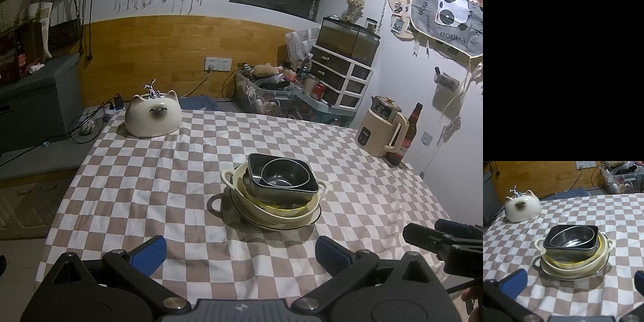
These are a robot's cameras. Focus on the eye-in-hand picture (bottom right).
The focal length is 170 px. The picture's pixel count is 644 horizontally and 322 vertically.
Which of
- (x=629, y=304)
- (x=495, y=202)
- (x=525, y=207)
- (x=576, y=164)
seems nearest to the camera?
(x=629, y=304)

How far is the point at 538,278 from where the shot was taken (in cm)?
41.3

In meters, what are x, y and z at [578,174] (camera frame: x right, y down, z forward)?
(0.116, -0.567, 1.323)

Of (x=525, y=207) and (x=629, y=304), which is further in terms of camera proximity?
(x=525, y=207)

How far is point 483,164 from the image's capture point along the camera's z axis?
4.175ft

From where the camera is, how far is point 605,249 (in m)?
0.360

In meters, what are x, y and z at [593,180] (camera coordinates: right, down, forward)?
(0.252, -0.520, 1.338)

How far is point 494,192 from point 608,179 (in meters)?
1.023

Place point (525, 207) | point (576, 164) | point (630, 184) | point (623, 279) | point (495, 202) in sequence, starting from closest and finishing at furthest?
point (623, 279)
point (525, 207)
point (630, 184)
point (576, 164)
point (495, 202)

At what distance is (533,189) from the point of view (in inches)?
56.40

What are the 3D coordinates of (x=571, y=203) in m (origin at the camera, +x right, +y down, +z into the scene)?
(0.036, -0.177, 0.758)

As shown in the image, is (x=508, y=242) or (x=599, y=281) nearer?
(x=599, y=281)

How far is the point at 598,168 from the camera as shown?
1.277 m

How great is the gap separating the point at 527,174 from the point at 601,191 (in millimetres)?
653

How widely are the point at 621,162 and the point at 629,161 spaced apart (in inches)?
2.36

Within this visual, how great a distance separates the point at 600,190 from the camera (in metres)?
1.300

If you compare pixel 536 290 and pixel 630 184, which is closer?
pixel 536 290

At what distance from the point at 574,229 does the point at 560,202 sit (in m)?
0.426

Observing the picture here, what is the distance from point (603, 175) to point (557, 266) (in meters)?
1.061

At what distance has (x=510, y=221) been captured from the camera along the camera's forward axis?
2.450ft

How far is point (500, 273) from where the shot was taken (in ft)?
1.600

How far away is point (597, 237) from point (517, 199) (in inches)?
18.20

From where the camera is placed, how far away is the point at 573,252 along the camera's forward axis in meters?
0.352
